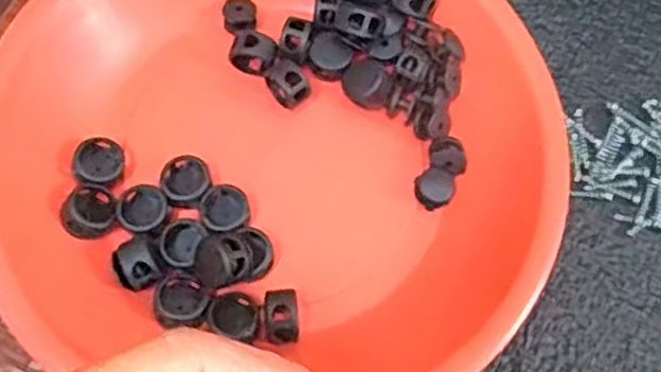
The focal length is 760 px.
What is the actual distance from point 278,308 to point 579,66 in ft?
0.51

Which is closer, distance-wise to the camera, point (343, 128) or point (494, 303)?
point (494, 303)

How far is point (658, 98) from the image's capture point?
0.969ft

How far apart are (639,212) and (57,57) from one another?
0.718 feet

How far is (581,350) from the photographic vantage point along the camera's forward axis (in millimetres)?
264

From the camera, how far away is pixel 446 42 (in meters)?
0.28

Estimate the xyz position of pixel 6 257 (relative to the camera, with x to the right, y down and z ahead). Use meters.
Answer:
(-0.101, 0.022, 0.241)

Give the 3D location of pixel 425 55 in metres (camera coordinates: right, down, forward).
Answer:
(0.035, -0.049, 0.279)

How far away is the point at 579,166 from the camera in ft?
0.93

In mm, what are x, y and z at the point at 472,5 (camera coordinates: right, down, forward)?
(53, -68, 280)

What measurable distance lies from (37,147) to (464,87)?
0.15m

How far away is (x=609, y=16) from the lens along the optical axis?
0.31 m

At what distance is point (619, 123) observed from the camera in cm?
28.8

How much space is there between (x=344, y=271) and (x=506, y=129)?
3.03 inches

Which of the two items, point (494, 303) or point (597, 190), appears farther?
point (597, 190)

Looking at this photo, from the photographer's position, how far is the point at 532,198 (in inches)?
10.05

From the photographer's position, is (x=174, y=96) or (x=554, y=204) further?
(x=174, y=96)

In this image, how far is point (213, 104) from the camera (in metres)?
0.28

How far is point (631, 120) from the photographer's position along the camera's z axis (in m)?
0.29

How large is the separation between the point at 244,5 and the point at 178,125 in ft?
0.18

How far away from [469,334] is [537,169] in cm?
6.1
